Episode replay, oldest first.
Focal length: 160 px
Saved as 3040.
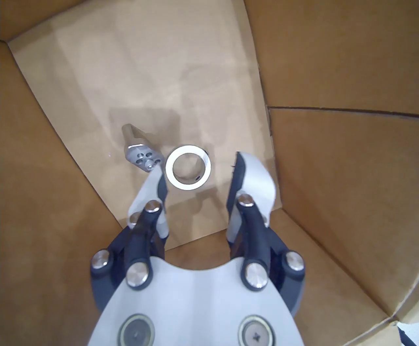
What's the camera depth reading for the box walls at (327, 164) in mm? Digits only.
131
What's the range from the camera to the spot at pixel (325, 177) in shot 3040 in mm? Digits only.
138
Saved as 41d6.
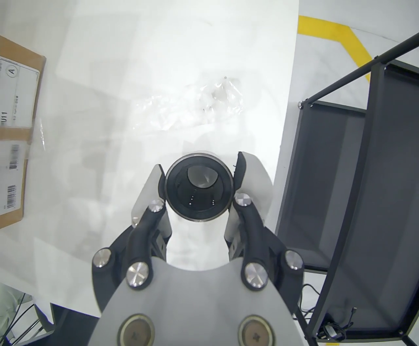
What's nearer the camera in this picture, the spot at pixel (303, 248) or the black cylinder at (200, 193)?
black cylinder at (200, 193)
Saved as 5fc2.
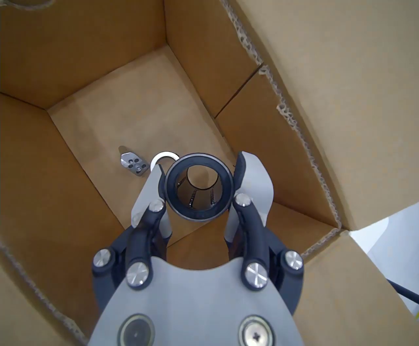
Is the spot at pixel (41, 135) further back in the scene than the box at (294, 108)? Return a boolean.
True
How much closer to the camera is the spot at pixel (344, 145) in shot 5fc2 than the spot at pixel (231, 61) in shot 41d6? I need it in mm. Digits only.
59
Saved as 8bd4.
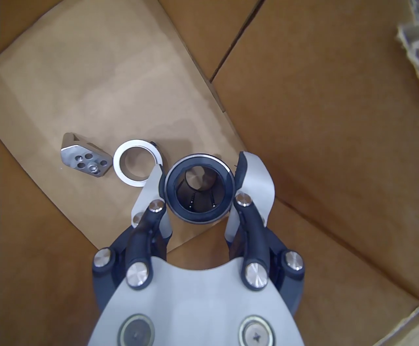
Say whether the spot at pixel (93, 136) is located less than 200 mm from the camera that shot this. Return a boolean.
True
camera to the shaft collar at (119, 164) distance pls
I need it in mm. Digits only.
159
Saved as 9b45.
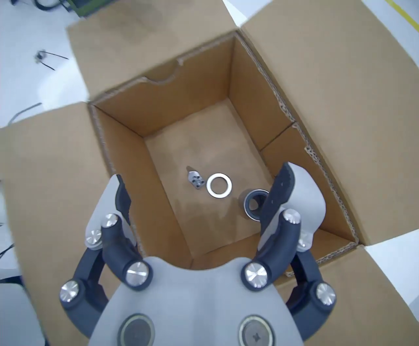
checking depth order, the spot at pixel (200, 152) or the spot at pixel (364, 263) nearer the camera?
spot at pixel (364, 263)
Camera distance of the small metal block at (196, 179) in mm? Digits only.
323
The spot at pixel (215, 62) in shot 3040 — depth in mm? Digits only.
151
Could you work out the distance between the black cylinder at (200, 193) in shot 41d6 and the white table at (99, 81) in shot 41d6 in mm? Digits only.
184
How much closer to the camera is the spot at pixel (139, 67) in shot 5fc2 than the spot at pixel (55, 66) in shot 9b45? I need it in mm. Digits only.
967
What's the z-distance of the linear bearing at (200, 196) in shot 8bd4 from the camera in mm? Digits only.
119
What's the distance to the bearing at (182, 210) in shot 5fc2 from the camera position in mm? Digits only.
111
